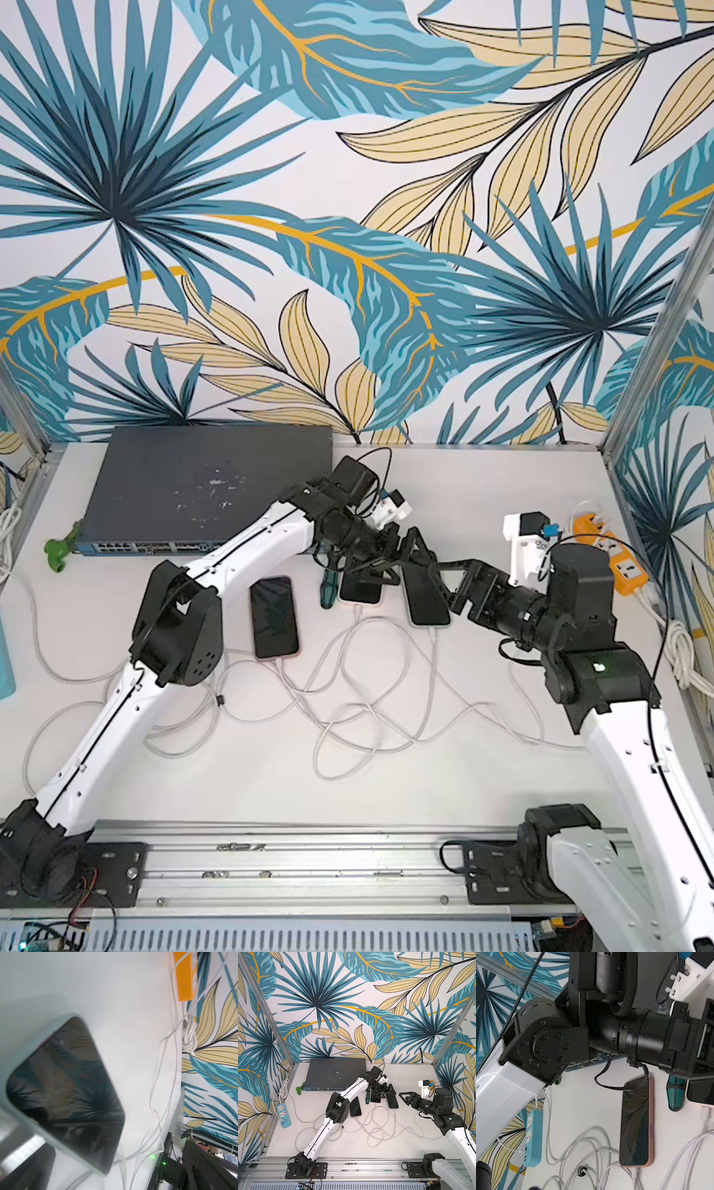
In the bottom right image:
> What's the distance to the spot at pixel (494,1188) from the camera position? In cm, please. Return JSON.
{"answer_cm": 81.0}
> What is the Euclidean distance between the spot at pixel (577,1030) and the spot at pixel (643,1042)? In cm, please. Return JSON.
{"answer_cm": 6.4}
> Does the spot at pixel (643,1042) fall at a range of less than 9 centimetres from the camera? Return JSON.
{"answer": false}
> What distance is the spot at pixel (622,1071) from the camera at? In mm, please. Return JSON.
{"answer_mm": 521}
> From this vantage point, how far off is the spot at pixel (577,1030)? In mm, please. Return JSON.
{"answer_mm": 222}
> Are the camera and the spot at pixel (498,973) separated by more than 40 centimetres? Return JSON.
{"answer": true}
